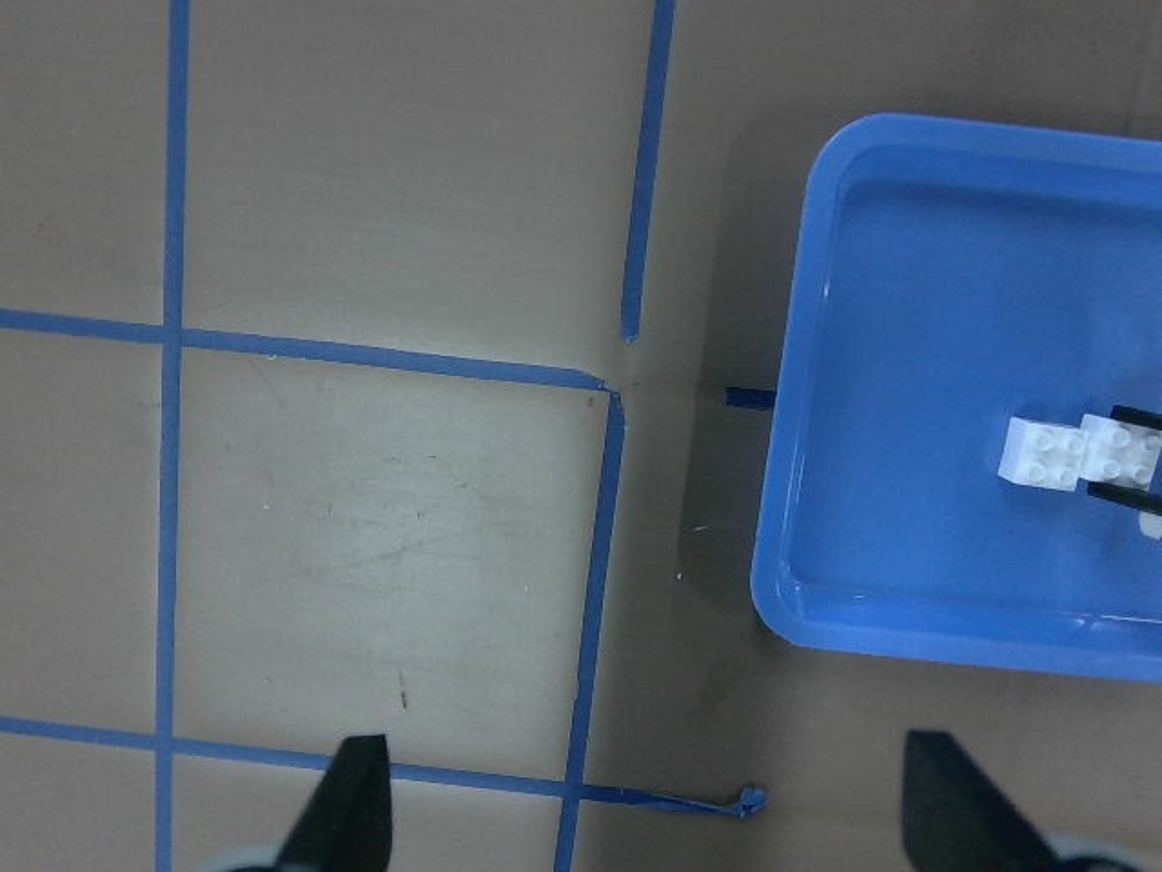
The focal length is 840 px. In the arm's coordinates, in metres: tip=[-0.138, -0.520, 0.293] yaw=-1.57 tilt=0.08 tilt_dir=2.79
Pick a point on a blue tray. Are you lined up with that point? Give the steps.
Blue tray: pixel (977, 271)
Going straight down, the gripper lands at: (624, 446)
Error right in the picture ≈ 0.181 m
Error up in the picture ≈ 0.092 m
Picture right, in the arm's axes = (cos(yaw), sin(yaw)) = (cos(-1.57), sin(-1.57)) = (0.001, -1.000)
Picture up, in the arm's axes = (-sin(yaw), cos(yaw)) = (1.000, 0.001)
Move = error right * picture right + error up * picture up = 0.181 * (0.001, -1.000) + 0.092 * (1.000, 0.001) = (0.092, -0.181) m
New position = tip + move = (-0.138, -0.520) + (0.092, -0.181) = (-0.046, -0.701) m
Length of the move = sqrt(0.092^2 + (-0.181)^2) = 0.203 m
Lined up (within 0.02 m)? 0.203 >= 0.02, so no
